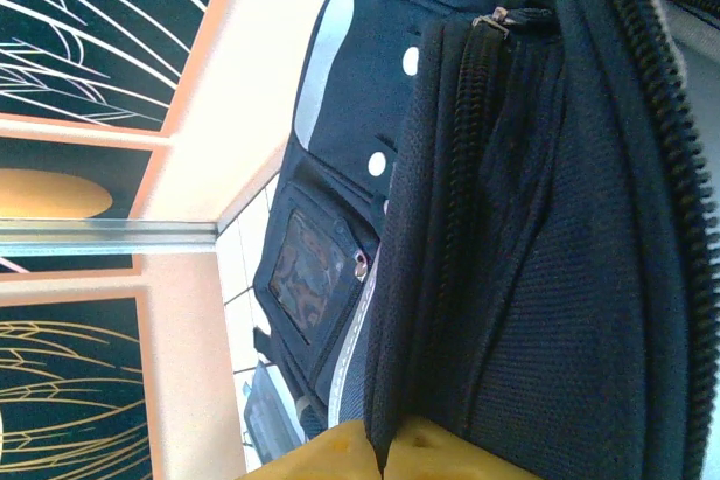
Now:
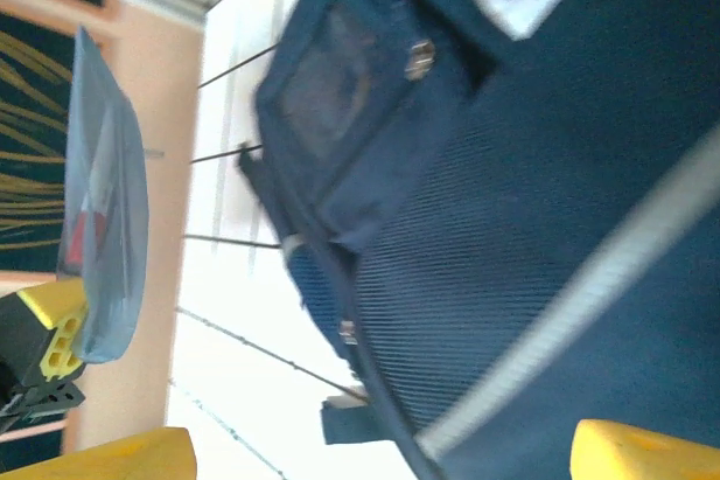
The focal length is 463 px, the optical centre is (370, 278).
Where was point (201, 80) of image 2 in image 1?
[224, 296]
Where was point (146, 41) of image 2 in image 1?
[170, 278]
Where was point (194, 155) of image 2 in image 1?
[234, 365]
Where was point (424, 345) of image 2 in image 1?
out of view
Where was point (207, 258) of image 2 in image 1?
hidden
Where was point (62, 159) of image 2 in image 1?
[123, 408]
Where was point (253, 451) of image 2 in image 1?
out of view
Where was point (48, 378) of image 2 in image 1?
out of view
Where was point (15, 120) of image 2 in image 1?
[79, 390]
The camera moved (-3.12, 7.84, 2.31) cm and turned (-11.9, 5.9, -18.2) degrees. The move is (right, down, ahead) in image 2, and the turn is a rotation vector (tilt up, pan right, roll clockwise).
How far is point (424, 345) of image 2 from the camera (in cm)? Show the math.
Same point in image 1: out of view, so can't triangulate
Depth by eye ≈ 18.1 cm
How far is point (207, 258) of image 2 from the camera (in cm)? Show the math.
Same point in image 1: hidden, so can't triangulate
Depth by eye ≈ 56.3 cm
